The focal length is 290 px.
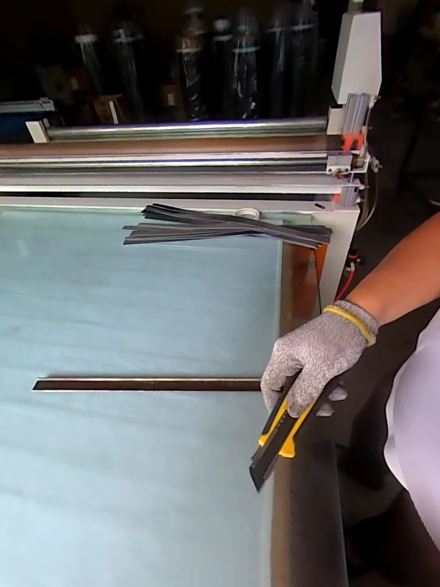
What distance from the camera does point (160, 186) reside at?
1.080 meters

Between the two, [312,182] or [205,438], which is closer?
[205,438]

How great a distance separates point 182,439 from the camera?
48.5 cm

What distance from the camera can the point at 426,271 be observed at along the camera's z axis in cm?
32.4

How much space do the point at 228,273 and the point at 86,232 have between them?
651mm

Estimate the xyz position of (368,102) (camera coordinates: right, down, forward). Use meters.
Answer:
(0.435, -0.558, 0.839)

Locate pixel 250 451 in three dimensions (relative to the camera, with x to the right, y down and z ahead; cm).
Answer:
(5.0, 25.5, 46.3)

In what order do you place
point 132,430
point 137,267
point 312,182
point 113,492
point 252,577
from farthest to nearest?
1. point 312,182
2. point 137,267
3. point 132,430
4. point 113,492
5. point 252,577

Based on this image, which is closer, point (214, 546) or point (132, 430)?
point (214, 546)

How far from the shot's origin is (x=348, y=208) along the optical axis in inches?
38.37

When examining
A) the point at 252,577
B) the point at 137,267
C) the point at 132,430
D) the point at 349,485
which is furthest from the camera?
the point at 349,485

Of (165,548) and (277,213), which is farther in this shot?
(277,213)

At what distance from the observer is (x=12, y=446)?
0.506 m

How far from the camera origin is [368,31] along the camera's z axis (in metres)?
0.787

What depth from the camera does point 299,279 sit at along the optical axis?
1173 mm

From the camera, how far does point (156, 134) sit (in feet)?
4.984

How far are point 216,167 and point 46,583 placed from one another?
3.355ft

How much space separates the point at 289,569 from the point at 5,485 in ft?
1.455

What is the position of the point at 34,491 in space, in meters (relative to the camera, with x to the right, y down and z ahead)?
(-0.289, 0.310, 0.448)

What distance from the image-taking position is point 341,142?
3.023 ft

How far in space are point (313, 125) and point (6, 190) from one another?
57.04 inches

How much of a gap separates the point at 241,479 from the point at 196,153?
3.184 ft

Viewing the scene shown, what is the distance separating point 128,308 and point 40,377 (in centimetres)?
23.9
